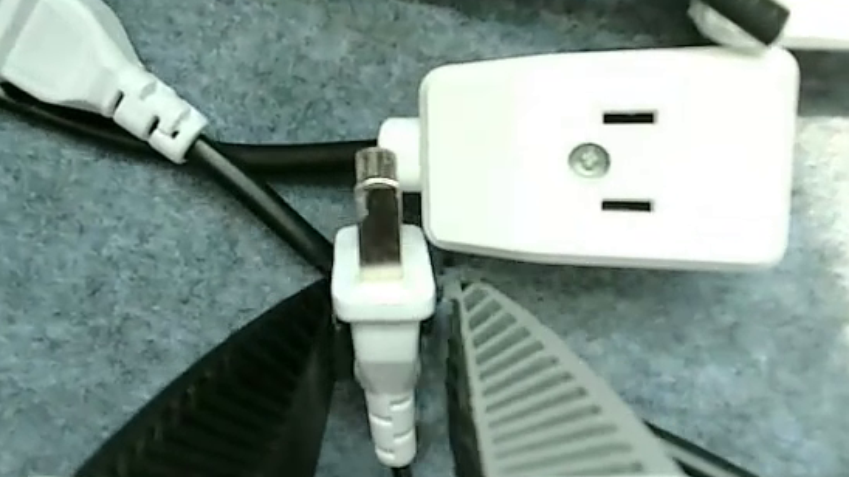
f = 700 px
The white outlet socket near (604,150) and the white two-prong plug near (384,277) sit about 4 cm from each other.
A ruler laid along the white outlet socket near (604,150) would read about 5 cm.
To fit around the white outlet socket near (604,150), the fingers should spread 3 cm.
The estimated depth of the white two-prong plug near (384,277) from the camera is 11 cm.
